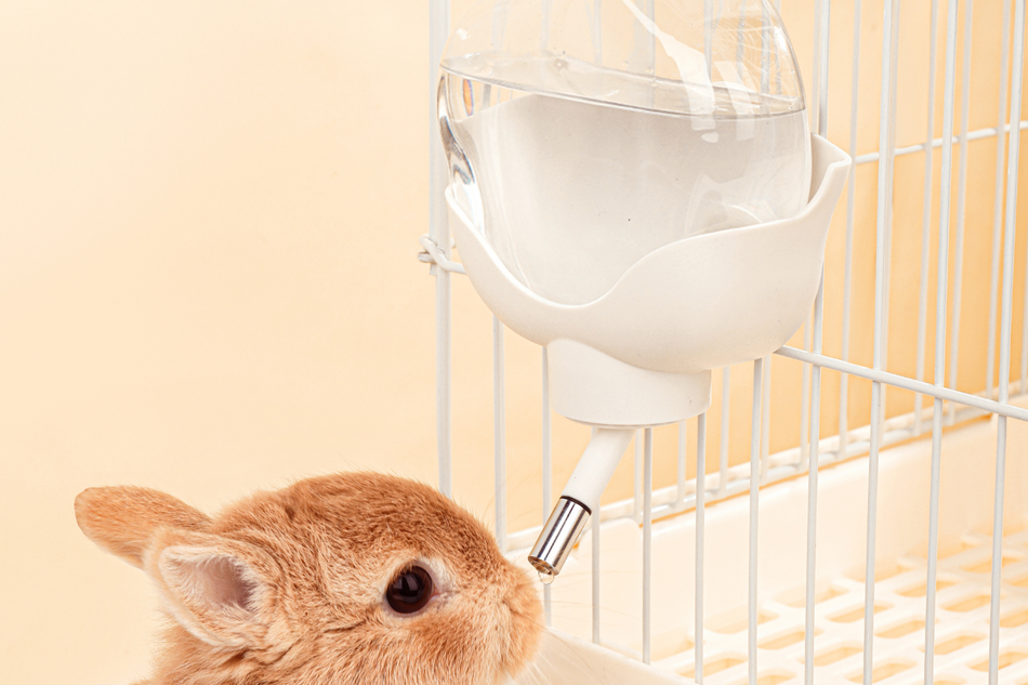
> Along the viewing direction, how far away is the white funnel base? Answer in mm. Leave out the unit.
591
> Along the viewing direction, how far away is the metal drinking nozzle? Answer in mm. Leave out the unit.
596
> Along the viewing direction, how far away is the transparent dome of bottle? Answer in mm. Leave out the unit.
576
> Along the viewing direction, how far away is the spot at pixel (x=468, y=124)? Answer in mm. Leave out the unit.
607
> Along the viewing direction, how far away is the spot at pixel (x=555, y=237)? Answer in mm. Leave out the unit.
589
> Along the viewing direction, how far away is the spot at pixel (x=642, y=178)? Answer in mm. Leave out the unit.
576
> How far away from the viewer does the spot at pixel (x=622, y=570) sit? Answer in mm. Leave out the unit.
774
